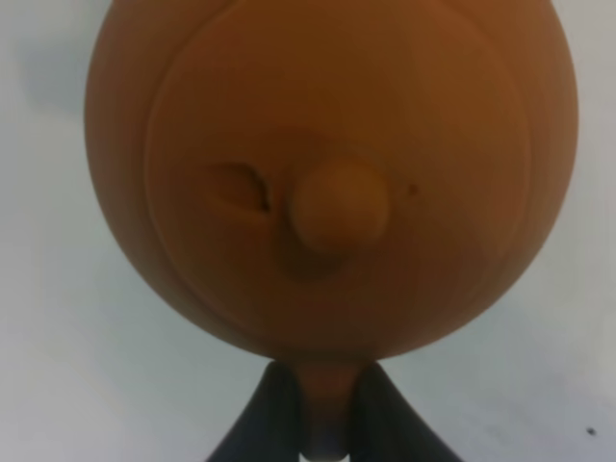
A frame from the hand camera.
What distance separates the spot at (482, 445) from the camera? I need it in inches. 9.2 inches.
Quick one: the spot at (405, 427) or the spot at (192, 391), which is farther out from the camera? The spot at (192, 391).
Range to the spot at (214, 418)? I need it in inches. 8.8 inches.
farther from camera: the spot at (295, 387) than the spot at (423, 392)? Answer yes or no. No.
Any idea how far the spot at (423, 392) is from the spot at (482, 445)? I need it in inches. 1.3 inches.
